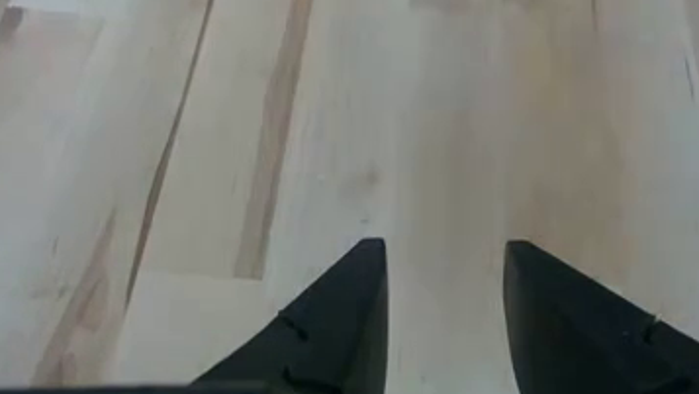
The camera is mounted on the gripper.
Compute the depth of point x=498, y=181 in camera coordinates. (Unit: m) Number only. 0.246
Relative to the camera, is point x=357, y=0 farther off than point x=506, y=236? Yes or no? Yes.
Is point x=269, y=189 at less than 0.1 m from the camera? Yes or no? No.
Depth reading at point x=353, y=340 (m)? Number only. 0.071
Could you tell me how far apart point x=506, y=236 and point x=357, y=0 really are (m)? Number only. 0.128
Along the viewing direction, how far away is point x=28, y=253 (m)? Number only. 0.231
From the camera, how far is point x=604, y=261 (m)? Number only. 0.232
